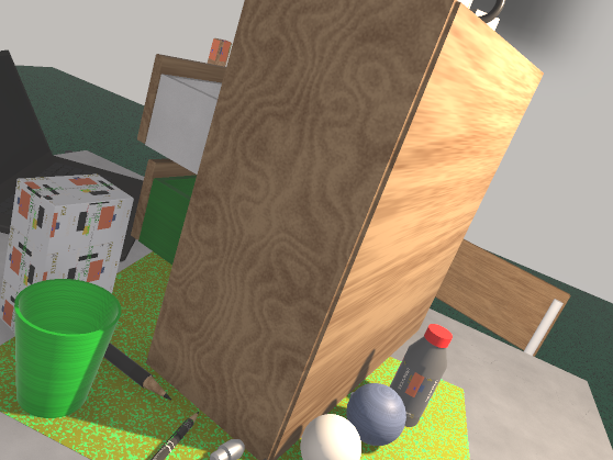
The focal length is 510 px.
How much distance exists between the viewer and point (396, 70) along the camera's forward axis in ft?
1.26

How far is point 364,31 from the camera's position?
1.284ft

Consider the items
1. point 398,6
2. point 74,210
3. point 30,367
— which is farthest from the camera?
point 74,210

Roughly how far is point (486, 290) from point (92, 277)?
1.46 metres

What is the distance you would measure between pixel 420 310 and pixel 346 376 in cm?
24.5

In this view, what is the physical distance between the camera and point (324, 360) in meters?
0.50

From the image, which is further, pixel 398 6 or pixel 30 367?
pixel 30 367

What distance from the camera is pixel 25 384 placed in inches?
17.84

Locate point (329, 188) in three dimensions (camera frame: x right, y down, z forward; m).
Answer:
(0.019, -0.035, 0.427)

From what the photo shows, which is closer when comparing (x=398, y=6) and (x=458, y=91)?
(x=398, y=6)

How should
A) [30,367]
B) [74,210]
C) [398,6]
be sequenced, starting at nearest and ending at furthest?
1. [398,6]
2. [30,367]
3. [74,210]

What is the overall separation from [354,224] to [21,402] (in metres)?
0.35

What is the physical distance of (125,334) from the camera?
2.017 ft

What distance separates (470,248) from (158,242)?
1.40 meters

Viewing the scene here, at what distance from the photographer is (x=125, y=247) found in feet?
2.56

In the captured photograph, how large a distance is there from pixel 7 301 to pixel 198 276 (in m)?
0.22

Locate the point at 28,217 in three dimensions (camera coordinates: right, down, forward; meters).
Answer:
(-0.282, -0.012, 0.508)

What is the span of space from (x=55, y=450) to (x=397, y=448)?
14.30 inches

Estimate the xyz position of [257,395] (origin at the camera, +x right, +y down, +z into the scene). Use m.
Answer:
(-0.048, 0.162, 0.501)

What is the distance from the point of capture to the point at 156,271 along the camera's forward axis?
2.522 feet

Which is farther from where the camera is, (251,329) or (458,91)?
(251,329)

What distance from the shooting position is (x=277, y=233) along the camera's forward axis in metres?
0.46

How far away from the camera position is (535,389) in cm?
83.6
